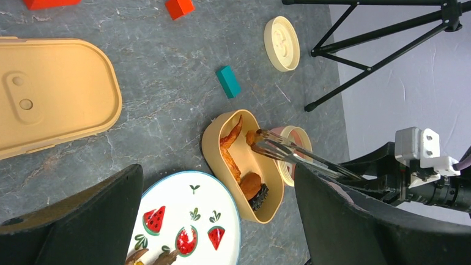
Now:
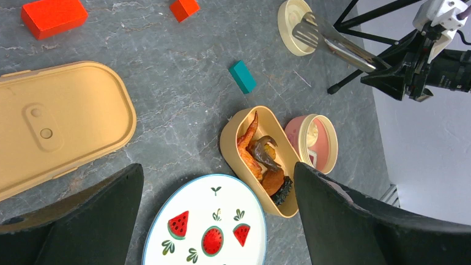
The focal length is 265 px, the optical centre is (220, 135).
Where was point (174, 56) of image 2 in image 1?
[165, 51]
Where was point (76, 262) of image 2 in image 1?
on the gripper
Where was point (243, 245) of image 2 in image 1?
[216, 248]
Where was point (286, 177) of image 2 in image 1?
[263, 184]
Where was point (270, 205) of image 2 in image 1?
[247, 209]
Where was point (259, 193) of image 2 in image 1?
[237, 196]
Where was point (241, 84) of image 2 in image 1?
[226, 88]
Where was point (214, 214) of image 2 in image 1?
[190, 213]
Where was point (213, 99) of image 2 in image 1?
[198, 98]
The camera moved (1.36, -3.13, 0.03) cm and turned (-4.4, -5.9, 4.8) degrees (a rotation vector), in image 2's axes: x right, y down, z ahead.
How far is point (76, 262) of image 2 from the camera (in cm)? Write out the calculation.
Match in image 1: it moves with the camera, so can't triangulate
Estimated depth: about 8.0 cm
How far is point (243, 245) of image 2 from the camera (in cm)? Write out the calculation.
Match in image 1: (216, 248)
Lens distortion: small
Without the rotation = (216, 248) rotated by (4.4, 5.9, -4.8) degrees = (251, 224)
Parallax in y = 224 - 245 = -21 px
Pixels from centre = 224 - 135 = 89 px
Depth = (focal length * move down - pixels from centre * move ahead) / parallax = (265 * (-3.13) - 89 * 0.03) / (-21) = (-829.45 - 2.67) / (-21) = -832.12 / (-21) = 39.6 cm
